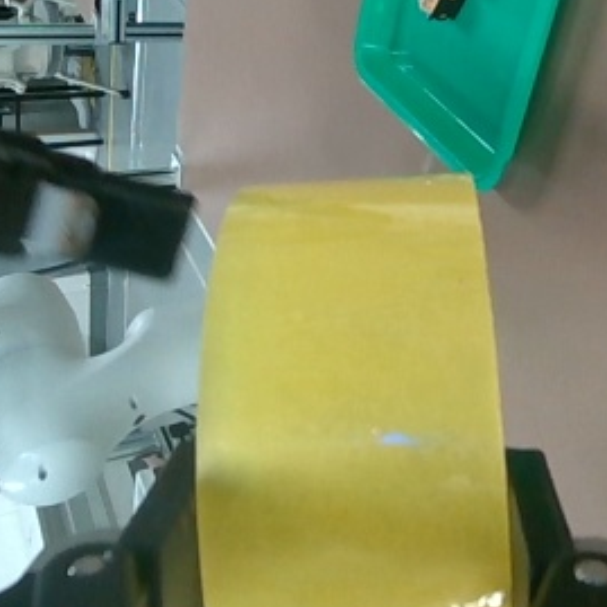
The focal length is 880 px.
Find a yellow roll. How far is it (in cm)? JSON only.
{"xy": [353, 443], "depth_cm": 14.1}
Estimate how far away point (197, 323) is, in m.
0.896
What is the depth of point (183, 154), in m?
1.563
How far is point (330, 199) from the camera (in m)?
0.173
